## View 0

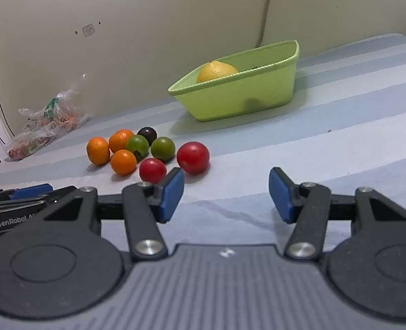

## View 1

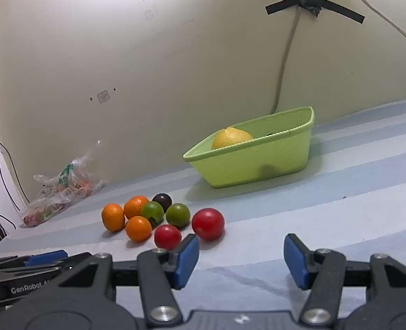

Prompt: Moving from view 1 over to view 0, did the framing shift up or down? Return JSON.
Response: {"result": "down"}

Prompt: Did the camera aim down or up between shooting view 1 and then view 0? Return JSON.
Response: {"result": "down"}

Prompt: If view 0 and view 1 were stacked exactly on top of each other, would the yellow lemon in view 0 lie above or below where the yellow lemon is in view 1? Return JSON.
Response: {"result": "above"}

